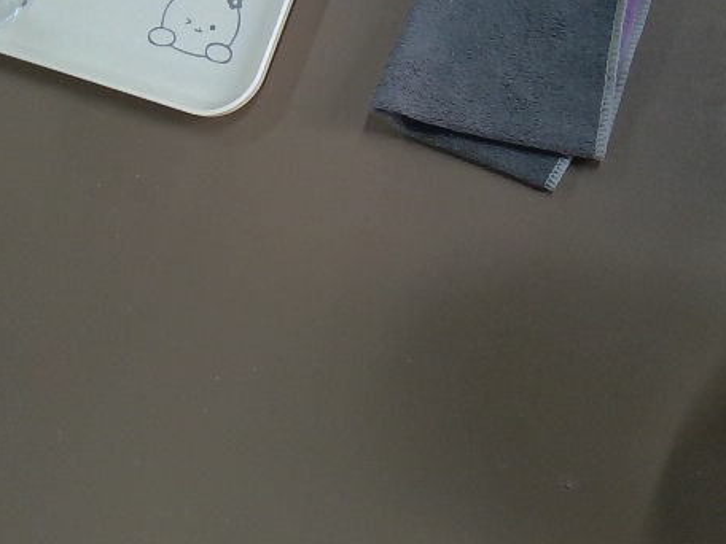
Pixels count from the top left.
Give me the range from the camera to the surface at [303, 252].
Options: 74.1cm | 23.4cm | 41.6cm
41.6cm
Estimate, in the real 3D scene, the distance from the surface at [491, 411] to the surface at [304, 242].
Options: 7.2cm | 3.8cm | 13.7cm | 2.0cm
13.7cm
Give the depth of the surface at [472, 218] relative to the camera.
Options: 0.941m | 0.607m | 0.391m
0.391m
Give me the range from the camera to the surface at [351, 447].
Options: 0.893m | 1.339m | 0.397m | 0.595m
0.397m
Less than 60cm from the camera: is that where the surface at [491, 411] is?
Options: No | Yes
Yes
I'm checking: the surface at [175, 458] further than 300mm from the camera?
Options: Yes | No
Yes
